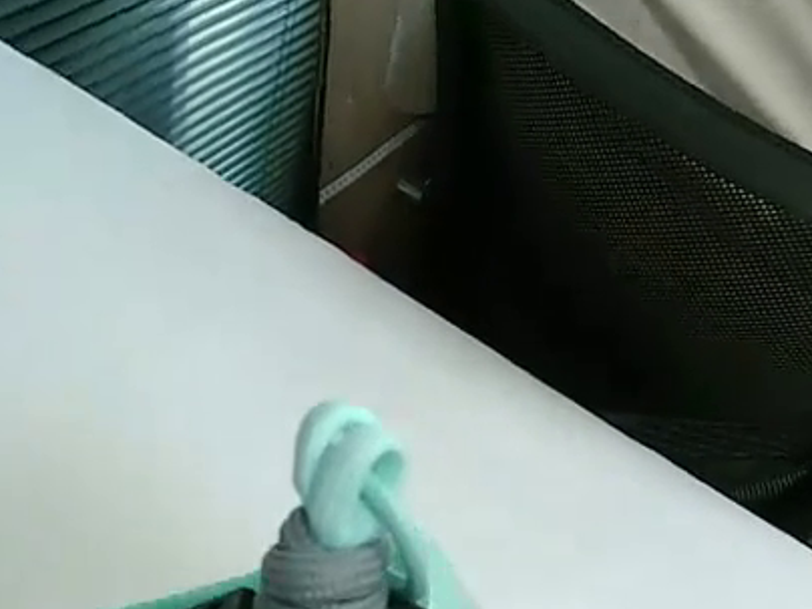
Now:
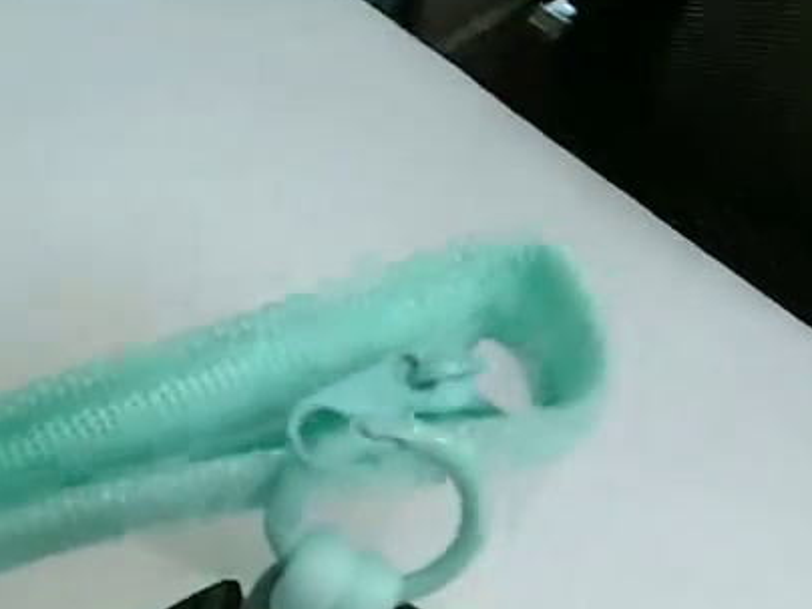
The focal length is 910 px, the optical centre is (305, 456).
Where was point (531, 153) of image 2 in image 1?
[375, 294]
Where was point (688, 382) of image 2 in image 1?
[512, 470]
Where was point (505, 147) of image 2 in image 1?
[354, 291]
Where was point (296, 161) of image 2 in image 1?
[183, 319]
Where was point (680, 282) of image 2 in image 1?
[501, 388]
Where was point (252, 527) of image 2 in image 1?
out of view
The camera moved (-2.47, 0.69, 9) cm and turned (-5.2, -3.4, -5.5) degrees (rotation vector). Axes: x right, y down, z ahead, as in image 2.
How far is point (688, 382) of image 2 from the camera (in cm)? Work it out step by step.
In image 1: (512, 470)
Lens distortion: small
Without the rotation = (512, 470) rotated by (5.2, 3.4, 5.5) degrees = (572, 410)
Parallax in x = 572 - 688 = -116 px
Pixels from centre = 572 - 305 = 267 px
Depth = (focal length · move right - pixels from centre · move ahead) / parallax = (910 · (-2.47) - 267 · 9) / (-116) = (-2247.7 - 2403) / (-116) = -4650.7 / (-116) = 40.1 cm
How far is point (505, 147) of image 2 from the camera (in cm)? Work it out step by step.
In image 1: (354, 291)
Lens distortion: small
Without the rotation = (354, 291) rotated by (5.2, 3.4, 5.5) degrees = (430, 211)
Parallax in x = 430 - 505 = -75 px
Pixels from centre = 430 - 305 = 125 px
Depth = (focal length · move right - pixels from centre · move ahead) / parallax = (910 · (-2.47) - 125 · 9) / (-75) = (-2247.7 - 1125) / (-75) = -3372.7 / (-75) = 45.0 cm
